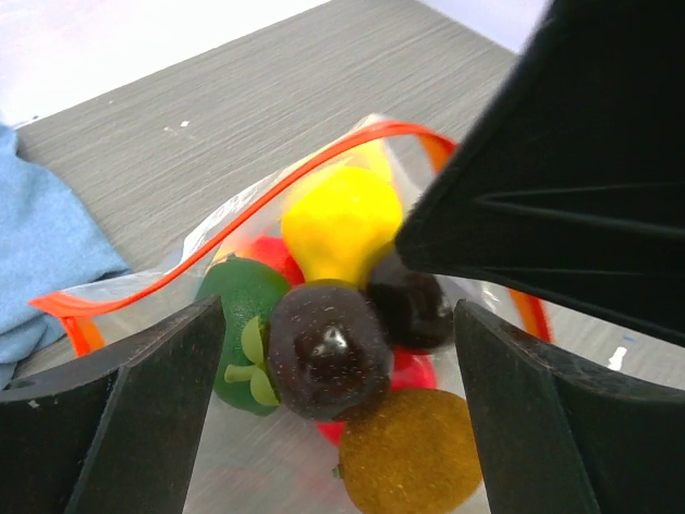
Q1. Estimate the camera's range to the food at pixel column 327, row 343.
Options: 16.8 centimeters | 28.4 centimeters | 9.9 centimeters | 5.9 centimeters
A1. 16.8 centimeters

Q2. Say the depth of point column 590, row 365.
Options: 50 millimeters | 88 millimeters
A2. 88 millimeters

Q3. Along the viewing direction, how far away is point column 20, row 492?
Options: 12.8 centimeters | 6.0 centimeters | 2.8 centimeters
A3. 6.0 centimeters

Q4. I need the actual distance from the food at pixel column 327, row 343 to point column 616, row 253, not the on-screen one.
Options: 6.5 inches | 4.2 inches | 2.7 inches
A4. 4.2 inches

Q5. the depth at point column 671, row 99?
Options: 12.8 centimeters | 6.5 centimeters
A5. 6.5 centimeters

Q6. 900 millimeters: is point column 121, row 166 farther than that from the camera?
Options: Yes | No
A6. No

